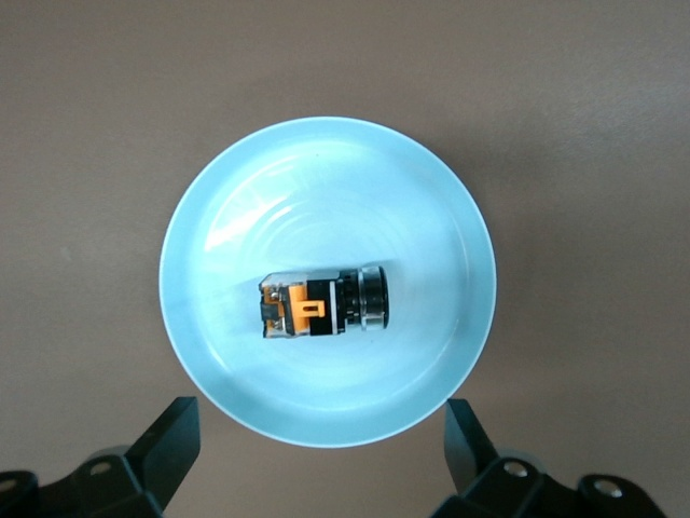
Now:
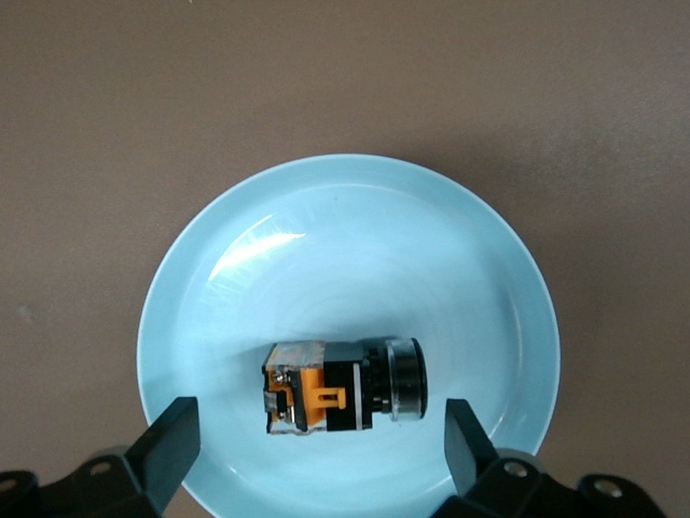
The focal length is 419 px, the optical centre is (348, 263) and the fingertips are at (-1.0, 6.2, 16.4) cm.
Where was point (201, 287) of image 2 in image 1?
[208, 229]
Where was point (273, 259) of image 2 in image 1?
[268, 205]
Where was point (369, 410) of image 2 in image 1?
[342, 317]
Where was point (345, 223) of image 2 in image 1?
[327, 175]
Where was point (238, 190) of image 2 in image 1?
[237, 148]
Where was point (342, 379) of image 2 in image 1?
[321, 294]
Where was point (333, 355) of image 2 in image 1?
[315, 276]
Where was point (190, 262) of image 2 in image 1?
[199, 209]
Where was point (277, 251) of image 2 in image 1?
[271, 199]
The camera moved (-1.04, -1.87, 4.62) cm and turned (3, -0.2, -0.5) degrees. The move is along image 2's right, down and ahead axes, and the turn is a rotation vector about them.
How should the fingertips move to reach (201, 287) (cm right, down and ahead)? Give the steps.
In image 1: (208, 229)
Lens distortion: small
Without the rotation = (208, 229) rotated by (-3, 0.2, 0.5) degrees = (210, 250)
Disparity in y = 250 - 287 = -37 px
Pixels from centre = 250 - 263 = -13 px
Depth = (focal length * move down - pixels from centre * move ahead) / disparity = (419 * (-1.87) - (-13) * 4.62) / (-37) = (-783.53 - (-60.06)) / (-37) = -723.47 / (-37) = 19.6 cm
Right of the camera = (x - centre x) * depth / focal length = (201 - 348) * 19.6 / 419 = -6.9 cm
Down from the camera = (y - centre y) * depth / focal length = (287 - 263) * 19.6 / 419 = 1.1 cm
Offset = (right, down, depth) - fingertips = (-6.9, 1.1, 19.6) - (-1.0, 6.2, 16.4) = (-5.9, -5.1, 3.2) cm
Would the fingertips close on that exact spot? no
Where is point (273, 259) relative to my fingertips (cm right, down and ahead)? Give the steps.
In image 1: (268, 205)
Lens distortion: small
Without the rotation = (268, 205) rotated by (-3, 0.2, 0.5) degrees = (270, 227)
Disparity in y = 227 - 259 = -32 px
Pixels from centre = 227 - 263 = -36 px
Depth = (focal length * move down - pixels from centre * move ahead) / disparity = (419 * (-1.87) - (-36) * 4.62) / (-32) = (-783.53 - (-166.32)) / (-32) = -617.21 / (-32) = 19.3 cm
Right of the camera = (x - centre x) * depth / focal length = (273 - 348) * 19.3 / 419 = -3.5 cm
Down from the camera = (y - centre y) * depth / focal length = (259 - 263) * 19.3 / 419 = -0.2 cm
Offset = (right, down, depth) - fingertips = (-3.5, -0.2, 19.3) - (-1.0, 6.2, 16.4) = (-2.5, -6.4, 2.9) cm
Would the fingertips close on that exact spot? no
